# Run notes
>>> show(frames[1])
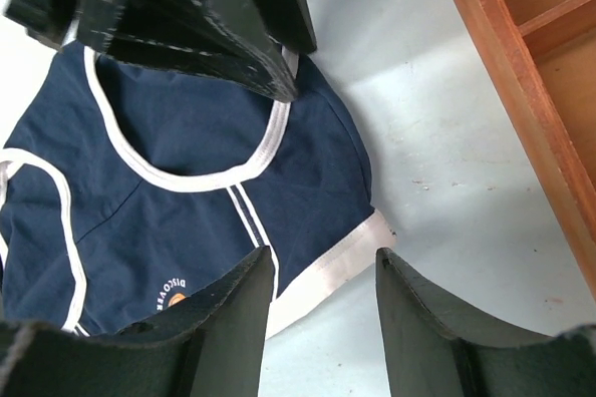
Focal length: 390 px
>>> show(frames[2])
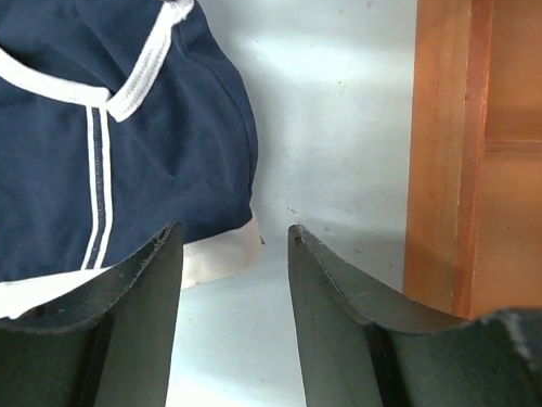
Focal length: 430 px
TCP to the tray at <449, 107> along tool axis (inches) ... 1.0
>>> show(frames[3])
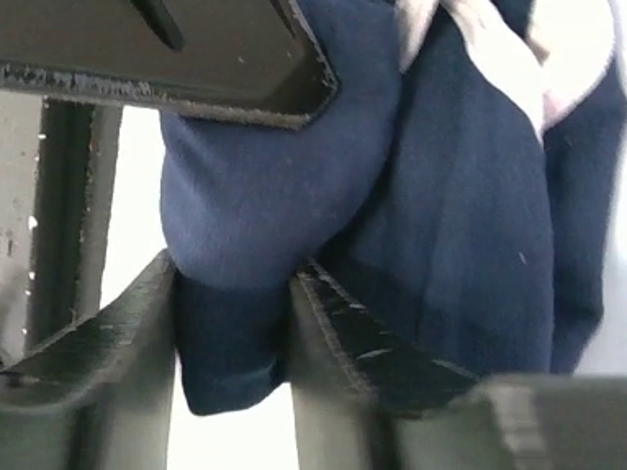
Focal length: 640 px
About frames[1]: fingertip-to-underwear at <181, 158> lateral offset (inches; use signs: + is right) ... -3.1
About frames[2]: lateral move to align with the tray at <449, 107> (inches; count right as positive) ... 2.7
